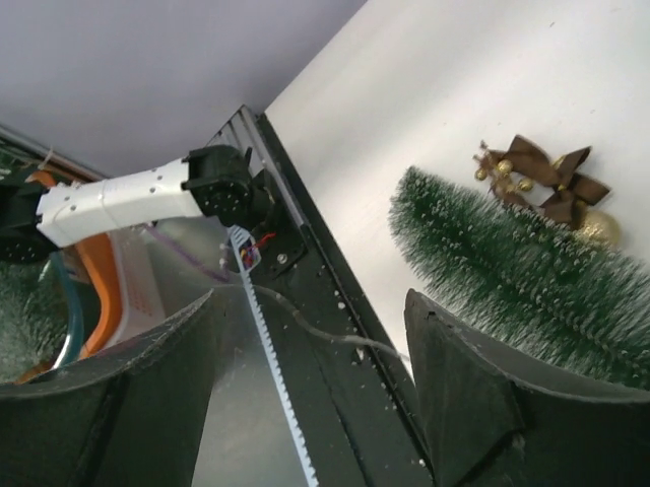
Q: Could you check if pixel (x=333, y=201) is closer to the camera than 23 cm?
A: Nope
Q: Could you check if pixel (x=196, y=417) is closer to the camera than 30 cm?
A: Yep
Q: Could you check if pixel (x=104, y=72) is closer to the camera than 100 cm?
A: Yep
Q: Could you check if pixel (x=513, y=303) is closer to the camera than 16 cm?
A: Nope
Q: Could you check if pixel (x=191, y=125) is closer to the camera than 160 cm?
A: Yep
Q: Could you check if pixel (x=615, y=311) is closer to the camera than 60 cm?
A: Yep
